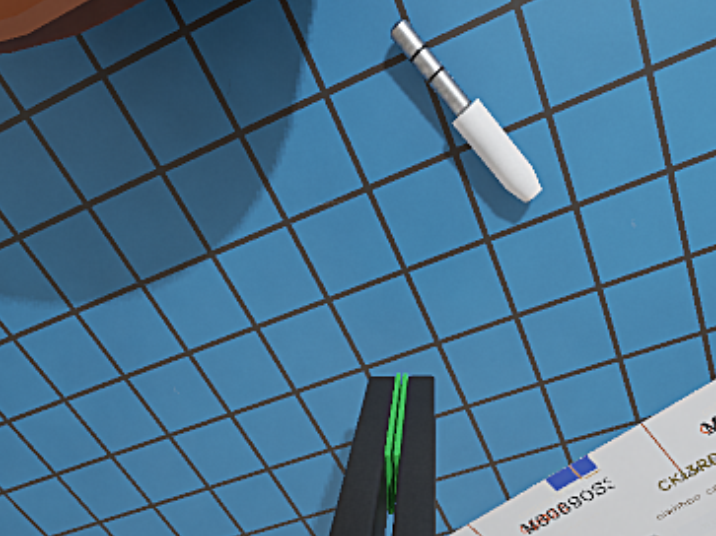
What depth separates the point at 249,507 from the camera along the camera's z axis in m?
0.20

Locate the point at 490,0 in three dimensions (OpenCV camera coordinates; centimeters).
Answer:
(4.0, -7.6, 12.3)

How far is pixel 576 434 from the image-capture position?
158 mm

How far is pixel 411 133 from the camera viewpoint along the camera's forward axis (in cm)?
13.9

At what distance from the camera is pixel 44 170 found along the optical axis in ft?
0.56

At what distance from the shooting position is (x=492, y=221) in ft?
0.46

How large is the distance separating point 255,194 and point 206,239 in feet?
0.08

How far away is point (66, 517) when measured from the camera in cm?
22.9

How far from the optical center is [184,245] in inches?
6.66

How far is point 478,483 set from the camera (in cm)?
17.6

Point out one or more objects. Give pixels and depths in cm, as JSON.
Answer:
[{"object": "plug", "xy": [470, 117], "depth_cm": 12.4}]

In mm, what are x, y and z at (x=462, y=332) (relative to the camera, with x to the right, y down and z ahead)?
(41, 24, 156)
